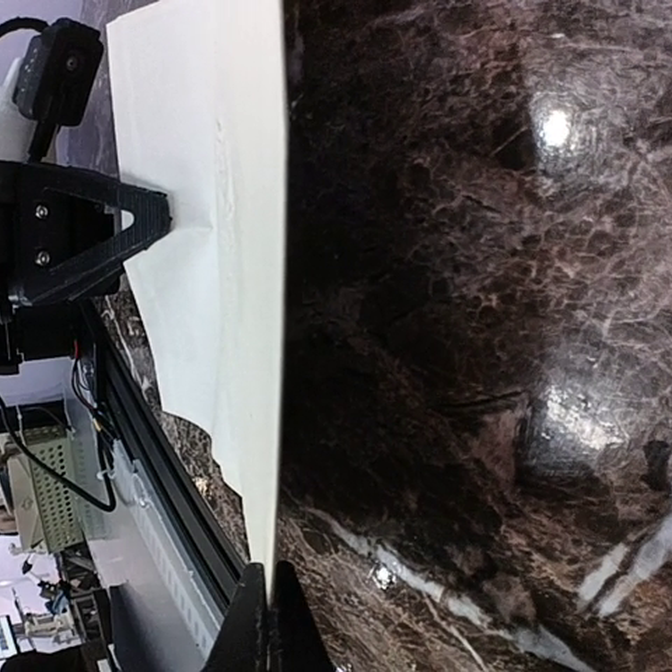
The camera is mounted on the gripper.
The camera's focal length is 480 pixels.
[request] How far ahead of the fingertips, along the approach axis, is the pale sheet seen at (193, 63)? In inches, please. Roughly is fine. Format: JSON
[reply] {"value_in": 4}
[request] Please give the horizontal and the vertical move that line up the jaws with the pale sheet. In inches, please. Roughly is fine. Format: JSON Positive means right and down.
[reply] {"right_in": -1, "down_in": -4}
